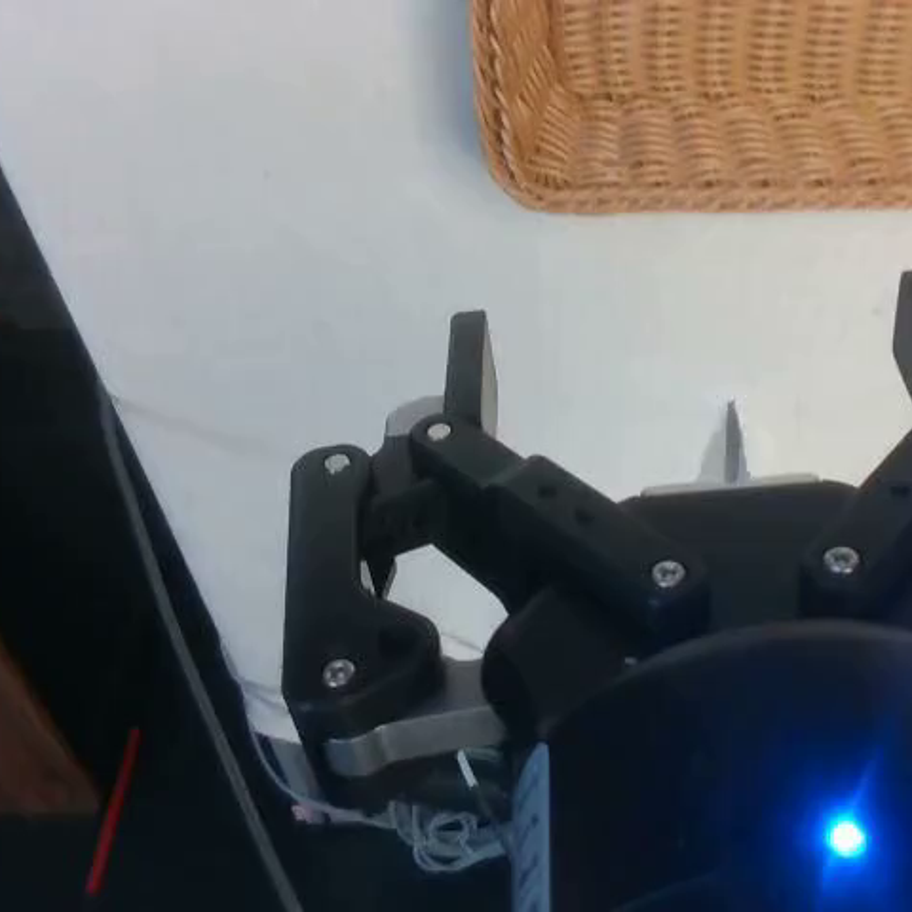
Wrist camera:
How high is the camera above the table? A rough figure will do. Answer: 0.52 m
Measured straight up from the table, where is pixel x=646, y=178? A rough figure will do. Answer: 0.05 m
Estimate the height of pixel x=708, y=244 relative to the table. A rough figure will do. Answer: 0.00 m
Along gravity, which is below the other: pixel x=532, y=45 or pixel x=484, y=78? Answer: pixel x=532, y=45
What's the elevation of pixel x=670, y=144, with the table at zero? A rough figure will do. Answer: 0.03 m
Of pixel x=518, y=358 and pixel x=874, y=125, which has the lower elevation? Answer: pixel x=518, y=358
